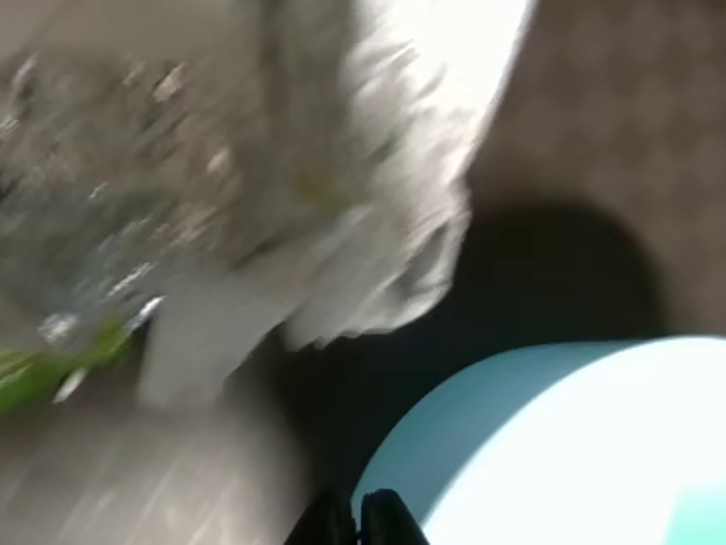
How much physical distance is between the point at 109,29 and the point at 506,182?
0.319 feet

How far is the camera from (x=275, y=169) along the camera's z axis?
8.9 centimetres

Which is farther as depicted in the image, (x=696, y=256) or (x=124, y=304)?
(x=696, y=256)

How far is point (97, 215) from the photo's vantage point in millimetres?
92

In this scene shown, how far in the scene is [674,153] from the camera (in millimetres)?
168

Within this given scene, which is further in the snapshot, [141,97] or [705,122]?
[705,122]

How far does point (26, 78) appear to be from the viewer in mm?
83

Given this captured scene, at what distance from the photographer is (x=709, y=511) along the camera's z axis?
0.160 meters

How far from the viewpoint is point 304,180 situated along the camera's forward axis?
89 millimetres

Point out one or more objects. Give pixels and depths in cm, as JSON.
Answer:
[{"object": "green wrapper", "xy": [14, 360], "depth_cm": 9.5}]

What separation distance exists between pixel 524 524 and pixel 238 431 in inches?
3.00

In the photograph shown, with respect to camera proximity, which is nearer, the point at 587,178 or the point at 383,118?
the point at 383,118

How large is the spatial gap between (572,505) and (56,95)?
14.7cm

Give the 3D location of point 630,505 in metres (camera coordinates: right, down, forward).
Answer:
(0.070, 0.061, 0.163)

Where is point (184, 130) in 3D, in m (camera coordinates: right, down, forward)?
(-0.025, -0.020, 0.087)

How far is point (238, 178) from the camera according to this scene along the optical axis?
91mm

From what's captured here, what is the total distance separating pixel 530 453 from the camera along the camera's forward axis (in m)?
0.153

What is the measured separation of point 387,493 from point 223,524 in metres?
0.058
